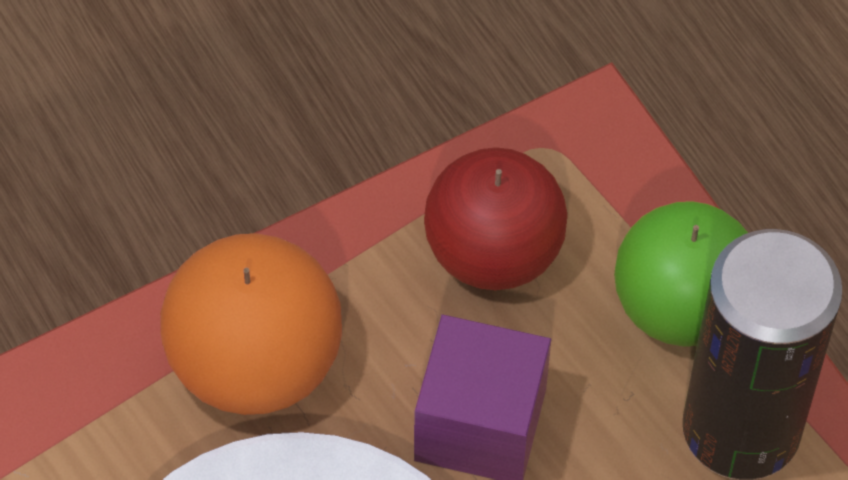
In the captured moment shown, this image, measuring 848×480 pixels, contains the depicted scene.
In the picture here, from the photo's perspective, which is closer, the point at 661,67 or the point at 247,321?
the point at 247,321

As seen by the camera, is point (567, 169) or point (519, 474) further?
point (567, 169)

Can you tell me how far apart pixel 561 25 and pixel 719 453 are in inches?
39.81

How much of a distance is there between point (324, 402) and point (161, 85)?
940 mm

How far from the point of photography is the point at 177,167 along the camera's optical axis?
2.072 meters

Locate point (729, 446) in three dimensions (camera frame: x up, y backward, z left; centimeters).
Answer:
(-8.9, -115.9, -13.1)

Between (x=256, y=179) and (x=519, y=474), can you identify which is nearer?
(x=519, y=474)

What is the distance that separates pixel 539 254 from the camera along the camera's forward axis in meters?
1.200

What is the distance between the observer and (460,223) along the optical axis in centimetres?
119.3

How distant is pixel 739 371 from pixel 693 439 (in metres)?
0.084

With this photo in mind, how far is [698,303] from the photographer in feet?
3.860

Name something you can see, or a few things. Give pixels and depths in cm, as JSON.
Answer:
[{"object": "block", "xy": [481, 399], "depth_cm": 115.2}]

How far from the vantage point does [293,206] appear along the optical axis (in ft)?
6.743

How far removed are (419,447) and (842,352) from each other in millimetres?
875

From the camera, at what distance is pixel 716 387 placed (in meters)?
1.126

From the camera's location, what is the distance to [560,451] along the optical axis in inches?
47.00

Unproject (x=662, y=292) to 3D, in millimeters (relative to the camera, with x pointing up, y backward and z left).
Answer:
(-23, -1178, -104)

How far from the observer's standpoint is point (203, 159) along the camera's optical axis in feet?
6.812
